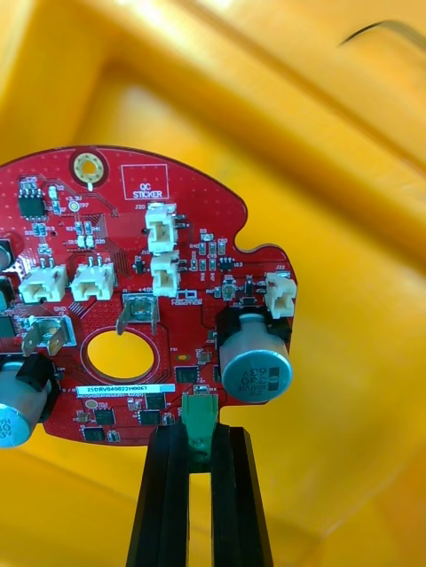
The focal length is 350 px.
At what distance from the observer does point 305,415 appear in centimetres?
24.1

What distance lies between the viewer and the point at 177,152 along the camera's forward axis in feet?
0.601

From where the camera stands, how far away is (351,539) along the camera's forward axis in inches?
10.32

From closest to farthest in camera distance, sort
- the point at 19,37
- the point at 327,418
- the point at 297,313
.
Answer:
the point at 19,37 → the point at 297,313 → the point at 327,418

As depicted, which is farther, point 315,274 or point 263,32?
point 315,274

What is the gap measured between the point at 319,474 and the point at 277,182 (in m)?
0.219

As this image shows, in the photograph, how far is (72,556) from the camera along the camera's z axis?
0.235 m

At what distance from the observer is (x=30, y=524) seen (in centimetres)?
23.5

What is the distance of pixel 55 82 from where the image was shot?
13.8 centimetres

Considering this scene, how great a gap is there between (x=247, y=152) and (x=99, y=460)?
23.9 centimetres

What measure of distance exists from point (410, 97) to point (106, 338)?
21.2 cm

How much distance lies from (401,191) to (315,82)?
80mm

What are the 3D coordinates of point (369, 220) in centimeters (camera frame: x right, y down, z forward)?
(8.1, -2.7, 17.1)

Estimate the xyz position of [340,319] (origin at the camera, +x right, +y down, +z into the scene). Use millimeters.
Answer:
(84, 28, 215)

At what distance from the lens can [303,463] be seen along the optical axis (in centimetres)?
25.7

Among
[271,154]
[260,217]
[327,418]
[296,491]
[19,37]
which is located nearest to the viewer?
[19,37]

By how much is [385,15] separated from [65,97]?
0.152 meters

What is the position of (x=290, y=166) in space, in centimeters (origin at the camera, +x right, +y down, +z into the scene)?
(4.1, -5.1, 16.5)

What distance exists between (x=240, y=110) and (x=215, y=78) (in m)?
0.015

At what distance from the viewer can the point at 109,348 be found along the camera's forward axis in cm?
21.8

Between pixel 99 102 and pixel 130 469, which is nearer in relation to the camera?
pixel 99 102

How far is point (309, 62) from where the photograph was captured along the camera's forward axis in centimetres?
16.8

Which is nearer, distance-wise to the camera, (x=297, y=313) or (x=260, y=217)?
(x=260, y=217)
